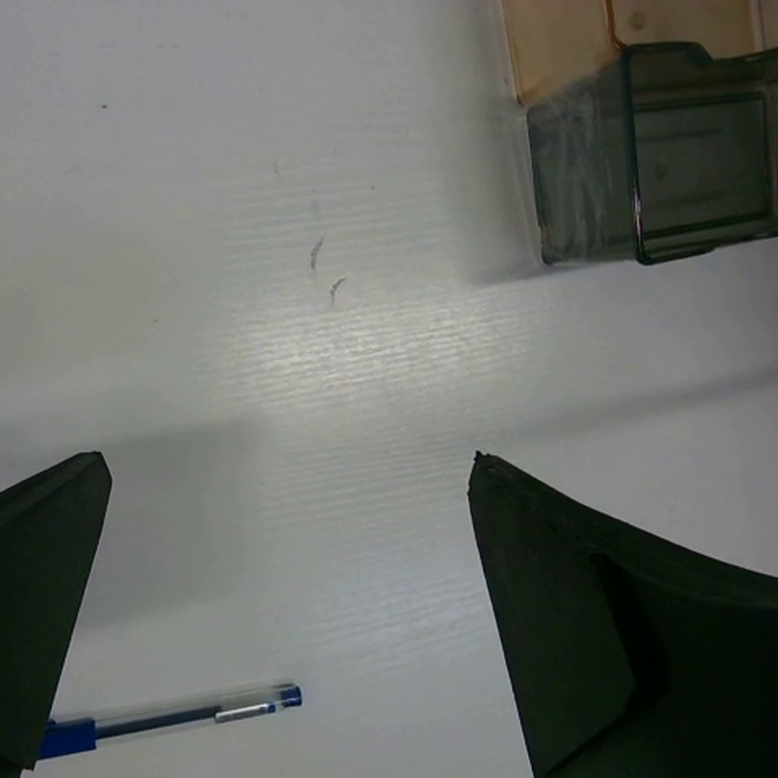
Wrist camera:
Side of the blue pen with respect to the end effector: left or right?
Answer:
Pretty sure it's left.
